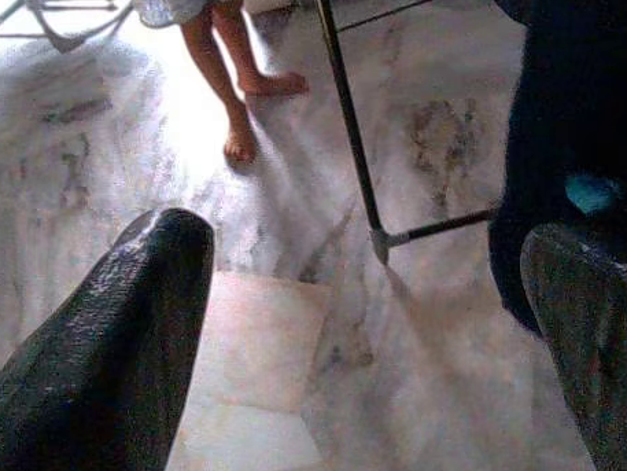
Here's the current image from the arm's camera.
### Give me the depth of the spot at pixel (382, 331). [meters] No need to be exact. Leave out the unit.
0.83

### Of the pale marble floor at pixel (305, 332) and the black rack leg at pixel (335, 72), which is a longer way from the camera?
pale marble floor

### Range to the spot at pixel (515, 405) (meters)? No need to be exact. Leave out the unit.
0.74

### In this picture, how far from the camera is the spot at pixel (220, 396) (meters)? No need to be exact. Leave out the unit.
0.83

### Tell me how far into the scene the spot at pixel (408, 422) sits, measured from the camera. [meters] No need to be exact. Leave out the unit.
0.75

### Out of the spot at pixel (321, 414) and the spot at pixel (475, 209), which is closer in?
spot at pixel (321, 414)

